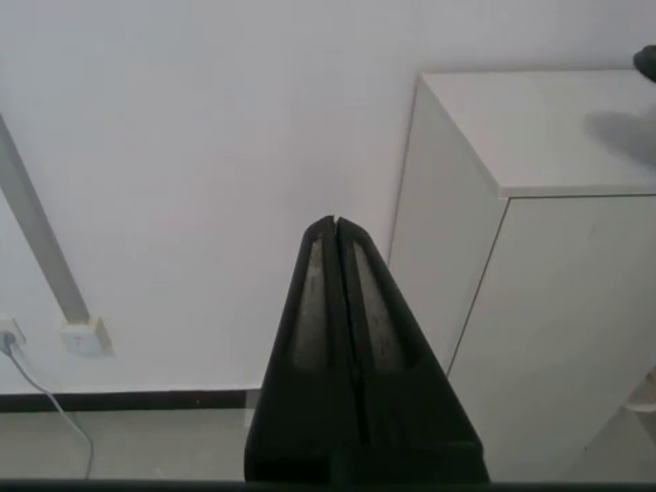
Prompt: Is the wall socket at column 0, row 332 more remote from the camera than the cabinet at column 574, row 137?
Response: yes

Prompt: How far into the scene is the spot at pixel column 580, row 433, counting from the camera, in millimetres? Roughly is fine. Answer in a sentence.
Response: The distance from the camera to the spot at pixel column 580, row 433 comes out to 631 mm.

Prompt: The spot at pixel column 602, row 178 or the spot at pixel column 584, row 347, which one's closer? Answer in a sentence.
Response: Depth-wise, of the spot at pixel column 584, row 347 and the spot at pixel column 602, row 178, the nearer is the spot at pixel column 602, row 178.

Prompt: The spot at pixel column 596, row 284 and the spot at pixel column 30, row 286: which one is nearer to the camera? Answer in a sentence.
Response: Of the spot at pixel column 596, row 284 and the spot at pixel column 30, row 286, the shallower in depth is the spot at pixel column 596, row 284.

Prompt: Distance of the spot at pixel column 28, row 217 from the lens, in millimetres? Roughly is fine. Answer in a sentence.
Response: Seen from the camera, the spot at pixel column 28, row 217 lies at a depth of 625 mm.

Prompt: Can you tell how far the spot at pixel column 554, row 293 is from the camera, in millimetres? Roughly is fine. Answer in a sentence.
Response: The z-distance from the camera to the spot at pixel column 554, row 293 is 435 mm.

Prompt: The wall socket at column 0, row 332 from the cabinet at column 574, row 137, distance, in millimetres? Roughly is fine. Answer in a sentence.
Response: The actual distance between the wall socket at column 0, row 332 and the cabinet at column 574, row 137 is close to 930 mm.

